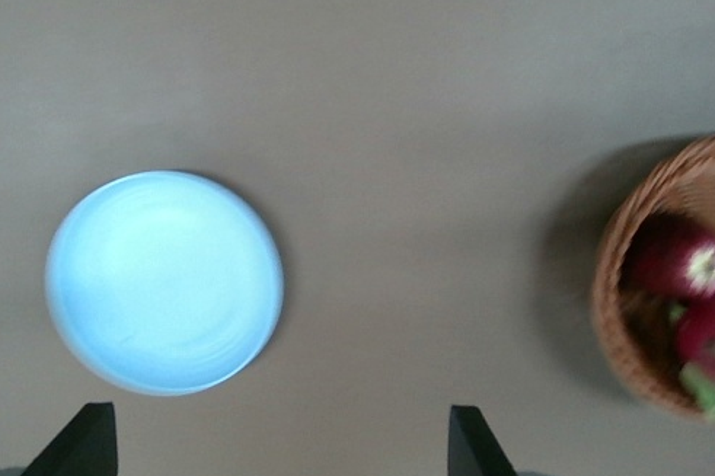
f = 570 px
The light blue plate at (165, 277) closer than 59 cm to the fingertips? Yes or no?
Yes.
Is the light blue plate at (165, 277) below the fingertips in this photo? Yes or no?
No.
